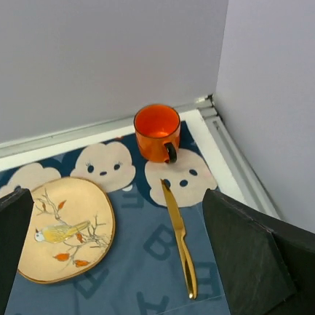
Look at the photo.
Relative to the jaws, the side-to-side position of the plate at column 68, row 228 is 87mm to the left.
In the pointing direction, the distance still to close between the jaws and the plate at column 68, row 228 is 156mm.
